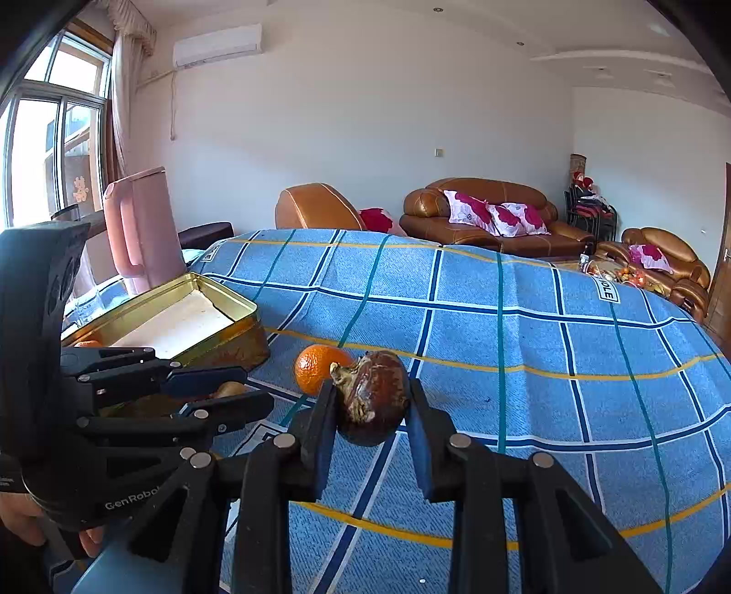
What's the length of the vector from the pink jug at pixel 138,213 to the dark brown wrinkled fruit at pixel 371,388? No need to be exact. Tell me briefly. ~48 centimetres
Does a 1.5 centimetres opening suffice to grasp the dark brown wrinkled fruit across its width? No.
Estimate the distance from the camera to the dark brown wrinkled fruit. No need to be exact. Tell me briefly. About 10 centimetres from the camera.
